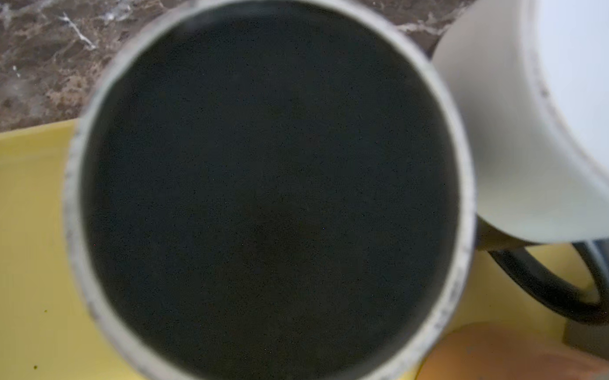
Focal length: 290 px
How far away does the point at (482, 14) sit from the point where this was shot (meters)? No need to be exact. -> It's about 0.07 meters away.
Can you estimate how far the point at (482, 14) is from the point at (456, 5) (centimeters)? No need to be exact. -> That's roughly 14 centimeters.
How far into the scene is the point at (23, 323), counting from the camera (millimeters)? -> 134 millimeters, roughly.
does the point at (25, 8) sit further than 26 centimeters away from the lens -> no
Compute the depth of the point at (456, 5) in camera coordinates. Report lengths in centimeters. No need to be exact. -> About 18 centimeters.
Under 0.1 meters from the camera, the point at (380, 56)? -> yes
